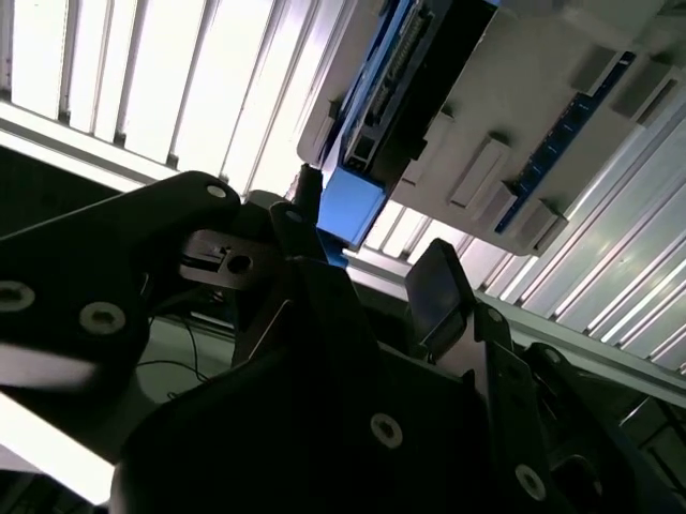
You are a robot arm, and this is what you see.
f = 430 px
Of the pair the spot at pixel 197,161 and the spot at pixel 334,252, the one farther out is the spot at pixel 197,161.
Measured from the camera, the spot at pixel 341,117 is 0.261m away.
The direct distance between the spot at pixel 632,86 and the spot at pixel 145,103 works out to 0.329m.
The estimated distance from the spot at pixel 197,161 to the spot at pixel 341,117 is 0.124m.
From the look of it, the spot at pixel 258,59 is 0.280m from the camera.
